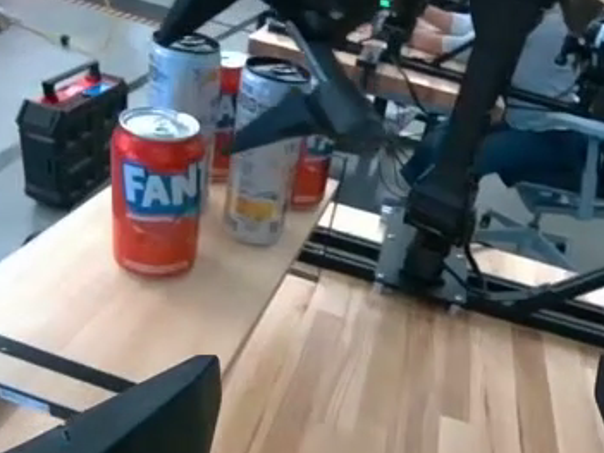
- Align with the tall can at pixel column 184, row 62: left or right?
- Confirmed: left.
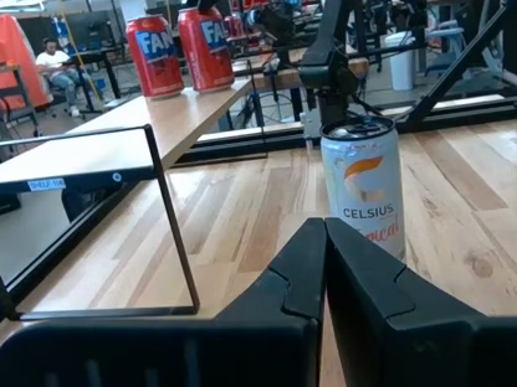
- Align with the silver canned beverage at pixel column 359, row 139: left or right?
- Confirmed: right.
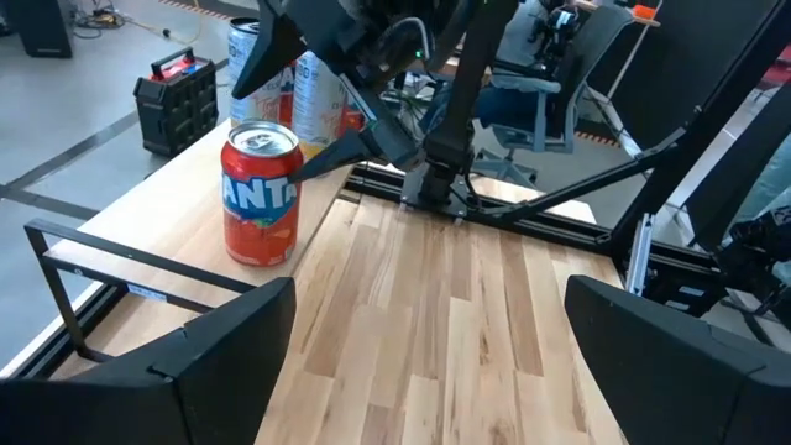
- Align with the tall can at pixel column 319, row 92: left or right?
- Confirmed: left.
